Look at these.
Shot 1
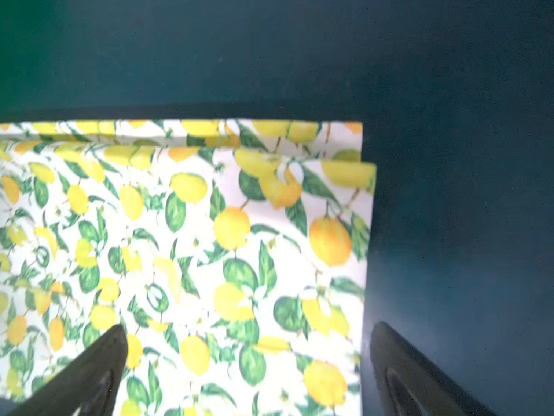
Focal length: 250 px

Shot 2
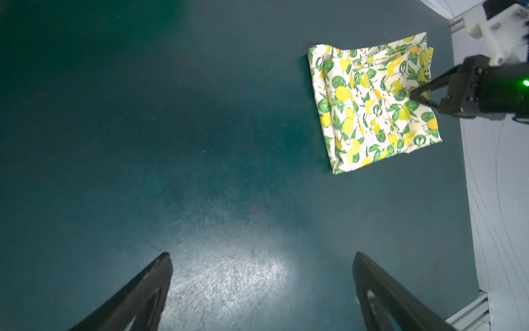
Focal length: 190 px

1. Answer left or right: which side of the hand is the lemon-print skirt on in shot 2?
Right.
